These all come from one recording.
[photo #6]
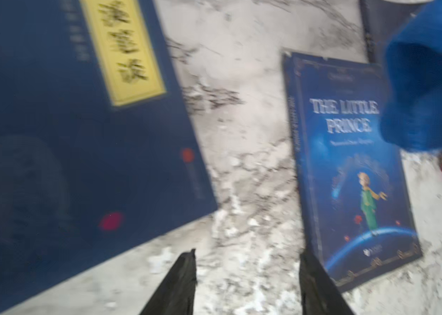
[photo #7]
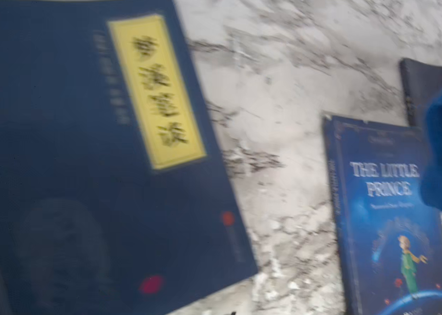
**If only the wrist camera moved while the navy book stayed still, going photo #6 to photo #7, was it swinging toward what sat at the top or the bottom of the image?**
the top

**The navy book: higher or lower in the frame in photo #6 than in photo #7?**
higher

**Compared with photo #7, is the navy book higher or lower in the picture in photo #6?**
higher

